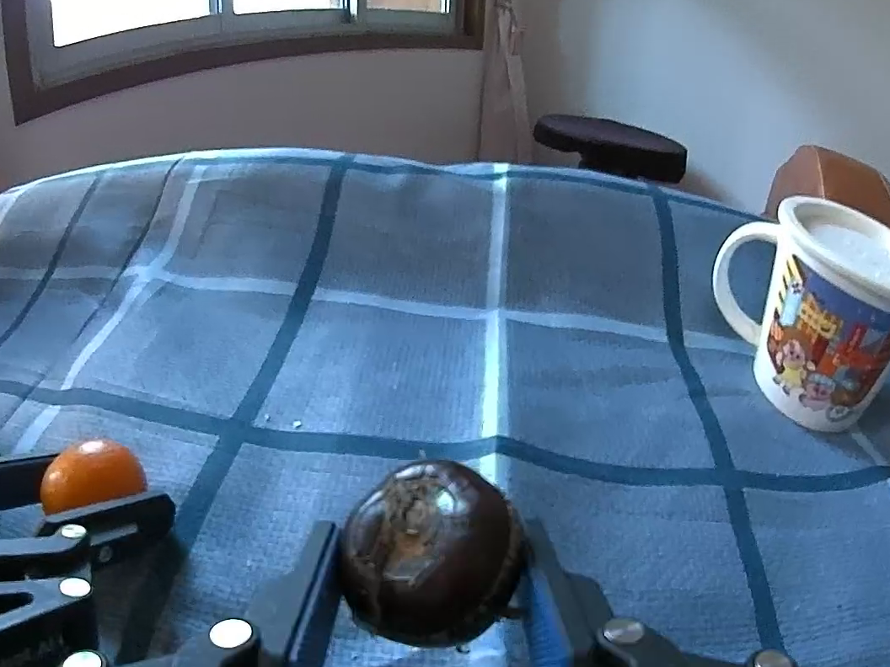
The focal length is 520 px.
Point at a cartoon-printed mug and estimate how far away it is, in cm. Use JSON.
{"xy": [831, 315], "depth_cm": 17.2}
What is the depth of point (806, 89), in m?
1.357
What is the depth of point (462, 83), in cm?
191.4
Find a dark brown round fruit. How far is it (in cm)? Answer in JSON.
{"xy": [430, 564], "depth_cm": 9.7}
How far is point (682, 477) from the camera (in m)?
0.188
